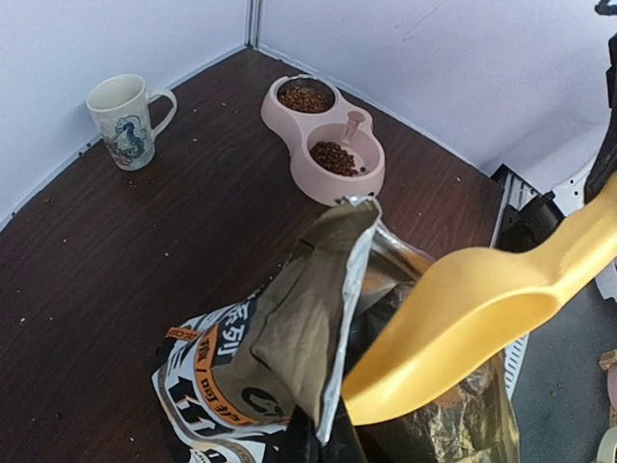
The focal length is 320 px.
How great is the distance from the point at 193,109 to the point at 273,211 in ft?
0.95

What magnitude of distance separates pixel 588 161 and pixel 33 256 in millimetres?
1046

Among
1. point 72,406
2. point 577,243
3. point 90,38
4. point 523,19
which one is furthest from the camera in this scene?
point 523,19

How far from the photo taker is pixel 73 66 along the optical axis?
0.38 metres

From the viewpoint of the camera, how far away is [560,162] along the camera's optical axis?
553 mm

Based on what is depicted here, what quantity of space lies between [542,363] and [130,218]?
705mm

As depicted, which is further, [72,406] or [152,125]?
[152,125]

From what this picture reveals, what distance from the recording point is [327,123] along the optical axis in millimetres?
529

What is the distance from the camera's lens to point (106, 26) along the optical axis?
388mm

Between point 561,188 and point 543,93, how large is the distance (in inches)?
9.54

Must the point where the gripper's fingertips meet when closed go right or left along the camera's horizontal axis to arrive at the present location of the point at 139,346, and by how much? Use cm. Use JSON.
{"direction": "left", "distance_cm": 22.4}

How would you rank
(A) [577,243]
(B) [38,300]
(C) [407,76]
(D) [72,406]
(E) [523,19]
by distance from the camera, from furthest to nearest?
(C) [407,76] → (E) [523,19] → (B) [38,300] → (D) [72,406] → (A) [577,243]

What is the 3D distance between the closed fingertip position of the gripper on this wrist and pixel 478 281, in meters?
0.07

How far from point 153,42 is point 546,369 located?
36.92 inches

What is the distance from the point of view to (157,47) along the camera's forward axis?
1.695 feet

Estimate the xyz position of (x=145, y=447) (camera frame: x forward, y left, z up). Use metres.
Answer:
(0.294, 0.203, -0.244)

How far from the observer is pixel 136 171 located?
0.48 meters

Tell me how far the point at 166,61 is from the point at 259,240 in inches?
17.99

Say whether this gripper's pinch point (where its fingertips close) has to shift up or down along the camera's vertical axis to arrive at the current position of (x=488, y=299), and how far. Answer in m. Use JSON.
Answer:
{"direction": "up", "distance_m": 0.034}

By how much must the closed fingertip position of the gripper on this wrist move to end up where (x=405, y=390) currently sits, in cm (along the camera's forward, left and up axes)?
(3.7, -3.8, -1.3)

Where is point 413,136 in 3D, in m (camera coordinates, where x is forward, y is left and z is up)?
(0.636, -0.203, 0.220)

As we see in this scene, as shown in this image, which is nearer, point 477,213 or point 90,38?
point 90,38

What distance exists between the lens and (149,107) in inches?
21.90

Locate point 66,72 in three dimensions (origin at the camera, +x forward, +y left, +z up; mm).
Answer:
(375, 415, 279)

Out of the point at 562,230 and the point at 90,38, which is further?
the point at 90,38

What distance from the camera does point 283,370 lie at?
9.1 centimetres

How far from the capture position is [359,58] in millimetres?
657
